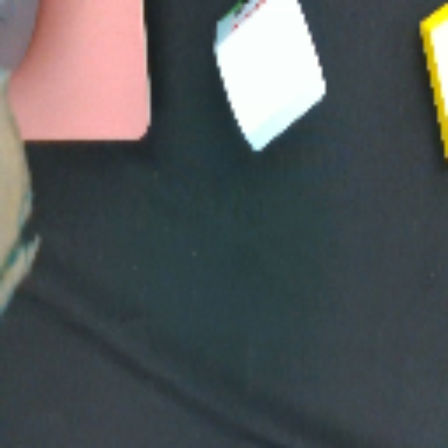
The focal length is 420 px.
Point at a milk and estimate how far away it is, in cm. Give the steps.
Location: (271, 71)
Edges: (226, 84), (316, 54)
Span in the image = √((316 − 226)² + (84 − 54)²) = 95 px
True span ≈ 5.4 cm
Depth = focal length × true span / span in the image = 420 × 5.4 / 95 = 23.9 cm
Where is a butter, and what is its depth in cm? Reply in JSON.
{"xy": [435, 61], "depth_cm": 30.4}
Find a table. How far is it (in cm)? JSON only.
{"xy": [229, 299], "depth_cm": 37.1}
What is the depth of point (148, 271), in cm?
36.2
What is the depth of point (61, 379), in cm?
39.7
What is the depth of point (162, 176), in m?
0.336
